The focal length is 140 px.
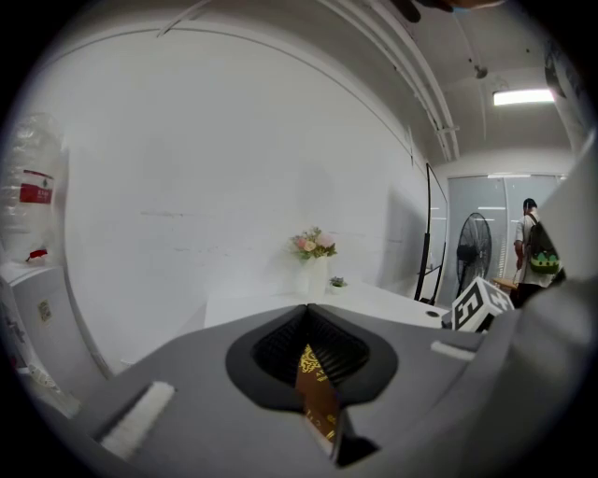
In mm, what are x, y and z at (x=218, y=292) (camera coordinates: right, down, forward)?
(-313, 209, 470)

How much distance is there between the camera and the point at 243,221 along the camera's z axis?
1.660 feet

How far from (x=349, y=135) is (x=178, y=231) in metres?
1.046

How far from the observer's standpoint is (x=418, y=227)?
1.542 metres

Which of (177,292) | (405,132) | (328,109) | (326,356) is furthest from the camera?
(405,132)

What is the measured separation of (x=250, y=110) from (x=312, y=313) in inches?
29.32

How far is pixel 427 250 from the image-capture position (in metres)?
0.826

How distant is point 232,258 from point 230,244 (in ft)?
0.175

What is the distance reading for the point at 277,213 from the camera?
22.60 inches

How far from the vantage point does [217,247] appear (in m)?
0.464

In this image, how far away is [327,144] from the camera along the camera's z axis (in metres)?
0.680

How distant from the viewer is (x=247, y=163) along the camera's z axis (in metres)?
0.492

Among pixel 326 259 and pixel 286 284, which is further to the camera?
pixel 286 284

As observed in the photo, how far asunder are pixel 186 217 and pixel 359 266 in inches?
37.55

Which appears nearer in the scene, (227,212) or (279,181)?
(227,212)

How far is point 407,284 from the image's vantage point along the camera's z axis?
59.24 inches

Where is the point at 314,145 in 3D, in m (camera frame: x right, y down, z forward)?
(0.070, -0.472, 0.638)

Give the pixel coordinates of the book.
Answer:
[318,397]
